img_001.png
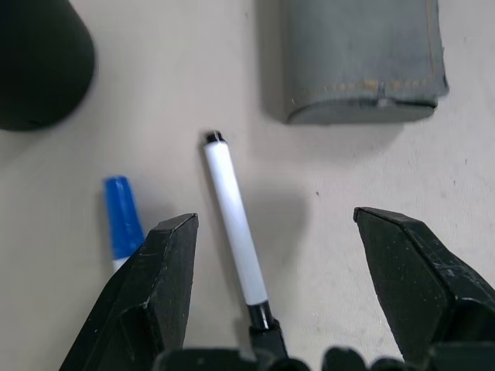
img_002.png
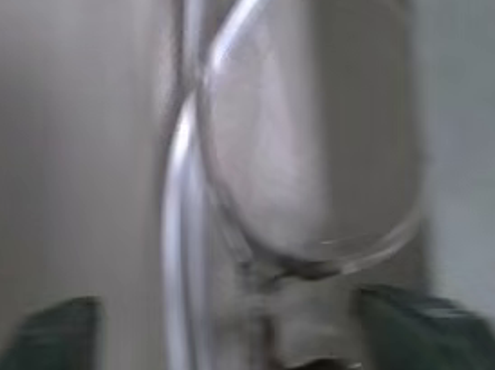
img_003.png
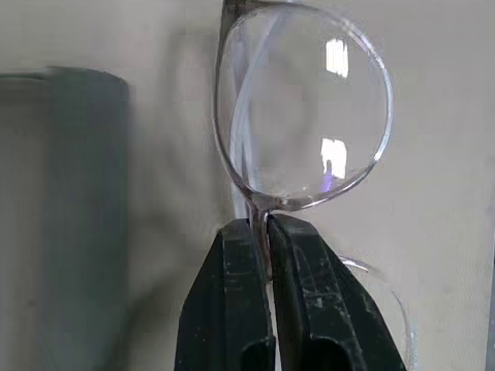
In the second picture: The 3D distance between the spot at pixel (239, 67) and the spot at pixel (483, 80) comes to forty-nine millimetres.
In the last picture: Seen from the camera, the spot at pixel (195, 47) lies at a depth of one hundred twenty-two millimetres.
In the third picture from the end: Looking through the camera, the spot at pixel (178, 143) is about one hundred thirty-three millimetres away.
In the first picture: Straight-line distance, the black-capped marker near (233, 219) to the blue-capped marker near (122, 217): forty-three millimetres.
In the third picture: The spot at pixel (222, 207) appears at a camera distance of one hundred twenty-two millimetres.
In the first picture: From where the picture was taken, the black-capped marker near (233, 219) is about one hundred twenty-four millimetres away.
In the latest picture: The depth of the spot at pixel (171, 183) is one hundred twenty millimetres.
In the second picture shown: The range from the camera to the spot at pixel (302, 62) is one hundred thirty-eight millimetres.
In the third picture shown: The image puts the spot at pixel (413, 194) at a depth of one hundred thirty-one millimetres.
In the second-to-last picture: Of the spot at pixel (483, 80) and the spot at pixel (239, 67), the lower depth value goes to the spot at pixel (483, 80).
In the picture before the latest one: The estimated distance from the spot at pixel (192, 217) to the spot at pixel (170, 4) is forty-three millimetres.
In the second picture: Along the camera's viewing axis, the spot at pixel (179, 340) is one hundred forty-two millimetres out.
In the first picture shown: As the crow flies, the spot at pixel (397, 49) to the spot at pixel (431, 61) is fifteen millimetres.
